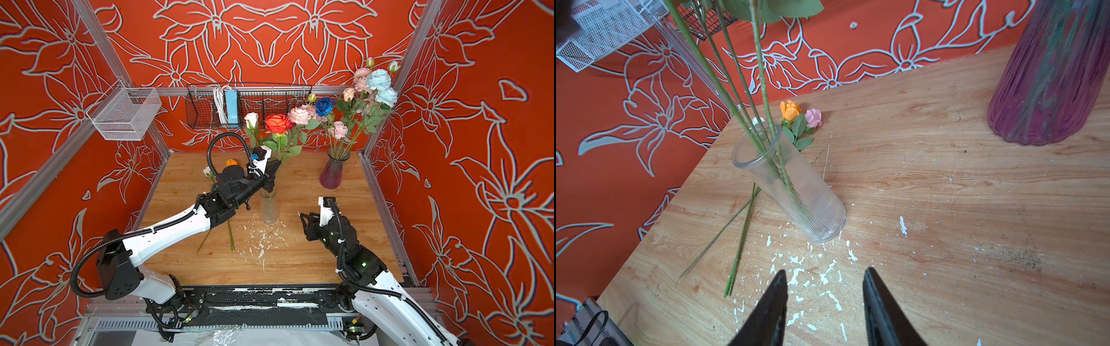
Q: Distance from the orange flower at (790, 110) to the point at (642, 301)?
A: From the point at (642, 301) to the orange flower at (790, 110) it is 55.5 cm.
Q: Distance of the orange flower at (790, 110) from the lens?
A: The camera's distance to the orange flower at (790, 110) comes out to 57.7 cm.
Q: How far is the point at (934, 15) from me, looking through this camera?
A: The distance between the lens and the point at (934, 15) is 44.4 cm.
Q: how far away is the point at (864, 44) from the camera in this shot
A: The point at (864, 44) appears at a camera distance of 53.5 cm.
